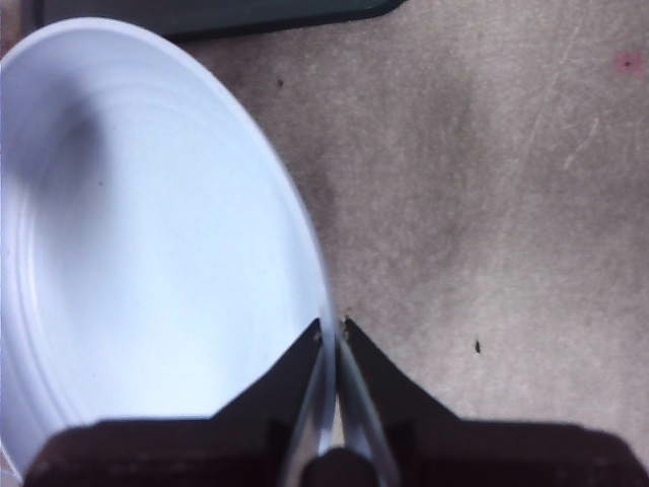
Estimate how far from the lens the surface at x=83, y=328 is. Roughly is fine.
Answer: Around 20 centimetres.
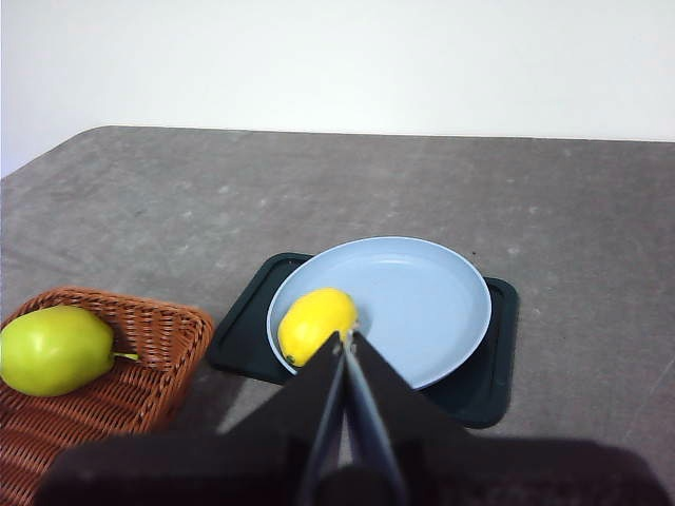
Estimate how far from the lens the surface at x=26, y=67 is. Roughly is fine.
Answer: Around 96 centimetres.
